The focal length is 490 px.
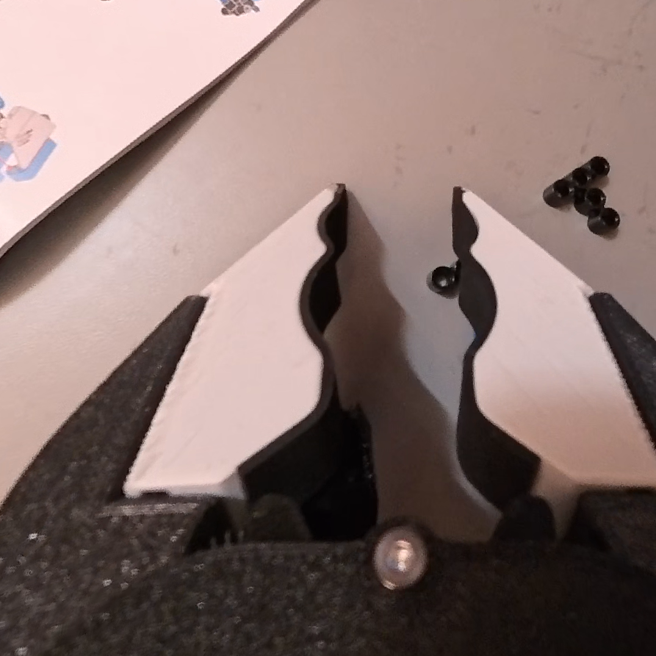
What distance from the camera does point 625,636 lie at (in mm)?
48

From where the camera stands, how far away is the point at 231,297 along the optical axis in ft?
0.319

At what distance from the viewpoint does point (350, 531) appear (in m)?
0.150

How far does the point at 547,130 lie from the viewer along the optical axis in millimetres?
151

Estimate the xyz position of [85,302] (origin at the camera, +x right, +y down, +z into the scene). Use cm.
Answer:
(-6.6, -1.0, 15.1)

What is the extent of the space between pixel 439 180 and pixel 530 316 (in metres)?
0.081

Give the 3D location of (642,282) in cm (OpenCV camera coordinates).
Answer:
(10.6, -1.6, 15.0)

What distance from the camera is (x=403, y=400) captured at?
5.94 inches

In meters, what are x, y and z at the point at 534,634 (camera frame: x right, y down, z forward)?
(0.020, 0.028, 0.049)

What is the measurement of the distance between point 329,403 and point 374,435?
0.078m

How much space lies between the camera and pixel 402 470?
15.1 centimetres

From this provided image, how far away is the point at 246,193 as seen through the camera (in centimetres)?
15.2

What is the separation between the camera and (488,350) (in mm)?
80

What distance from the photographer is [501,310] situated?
0.286 feet
